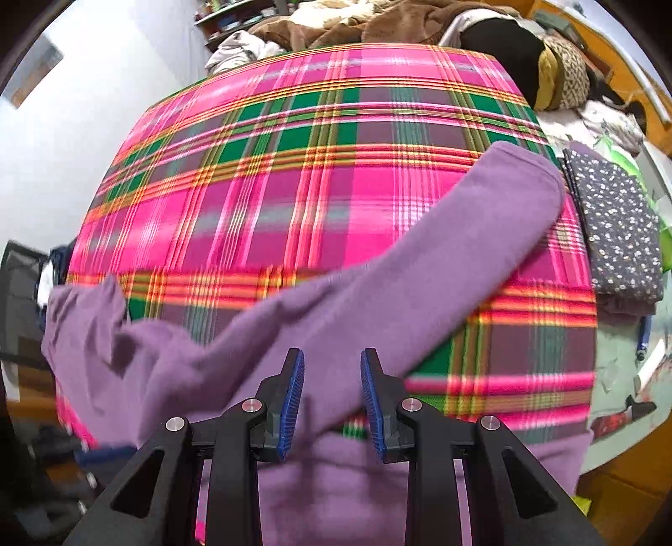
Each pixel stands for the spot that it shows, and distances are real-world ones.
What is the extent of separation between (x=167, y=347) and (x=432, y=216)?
22.1 cm

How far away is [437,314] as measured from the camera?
5.87 inches

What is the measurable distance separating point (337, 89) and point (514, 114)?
0.216 m

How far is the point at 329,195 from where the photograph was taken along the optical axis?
201 mm

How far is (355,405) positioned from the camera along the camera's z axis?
0.147m

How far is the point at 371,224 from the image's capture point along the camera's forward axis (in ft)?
0.611

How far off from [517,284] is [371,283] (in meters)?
0.109

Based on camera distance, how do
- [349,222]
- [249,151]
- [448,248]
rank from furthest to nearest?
[249,151] > [349,222] > [448,248]

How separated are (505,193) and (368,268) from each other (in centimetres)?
12.5

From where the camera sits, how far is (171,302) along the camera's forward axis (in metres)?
0.206

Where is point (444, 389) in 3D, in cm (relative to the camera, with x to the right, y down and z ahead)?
(7.0, 6.5, 14.6)

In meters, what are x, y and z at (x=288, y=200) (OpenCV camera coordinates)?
(-0.040, -0.074, 0.208)

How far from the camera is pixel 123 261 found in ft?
0.796

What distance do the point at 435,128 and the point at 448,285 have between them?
0.164 metres

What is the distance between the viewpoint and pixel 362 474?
135 millimetres

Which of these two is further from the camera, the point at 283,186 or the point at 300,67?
the point at 300,67

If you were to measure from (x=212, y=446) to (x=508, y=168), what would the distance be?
255 mm

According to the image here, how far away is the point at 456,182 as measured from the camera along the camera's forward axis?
18.2 centimetres

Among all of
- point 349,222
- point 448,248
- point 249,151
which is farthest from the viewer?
point 249,151

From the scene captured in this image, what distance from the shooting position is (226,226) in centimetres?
21.5

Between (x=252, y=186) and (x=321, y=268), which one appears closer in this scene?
(x=321, y=268)

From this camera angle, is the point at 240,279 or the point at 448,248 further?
the point at 240,279

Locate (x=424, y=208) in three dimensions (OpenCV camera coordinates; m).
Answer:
(0.068, -0.060, 0.181)
